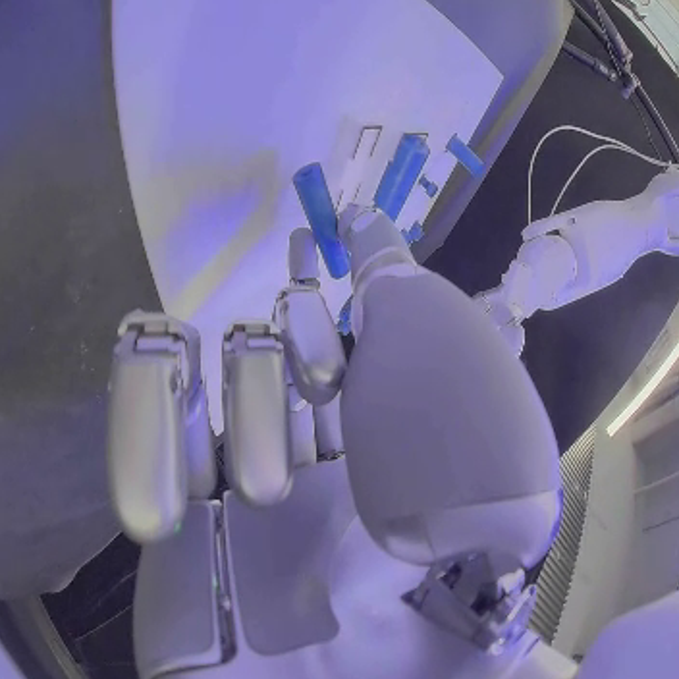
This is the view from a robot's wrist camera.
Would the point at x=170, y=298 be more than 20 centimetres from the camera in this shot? No
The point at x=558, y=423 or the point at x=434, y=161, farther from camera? The point at x=558, y=423
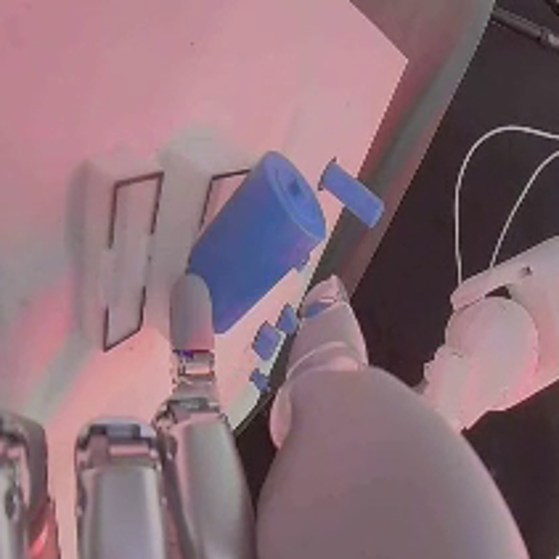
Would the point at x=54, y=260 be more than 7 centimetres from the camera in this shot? Yes
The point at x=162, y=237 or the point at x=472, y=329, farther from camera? The point at x=472, y=329
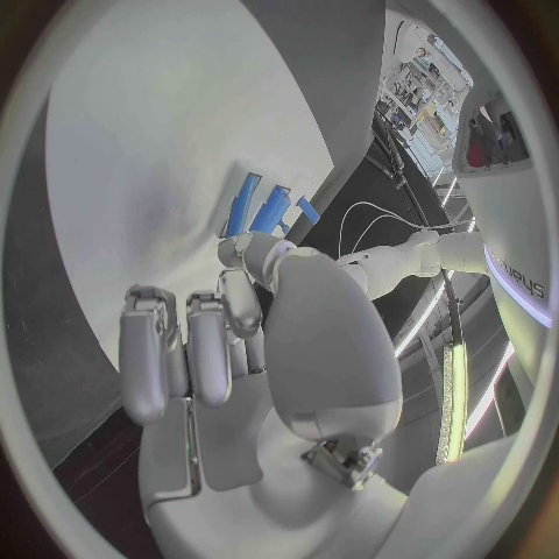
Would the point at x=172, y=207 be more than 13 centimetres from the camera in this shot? No
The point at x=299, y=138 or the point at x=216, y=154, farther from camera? The point at x=299, y=138
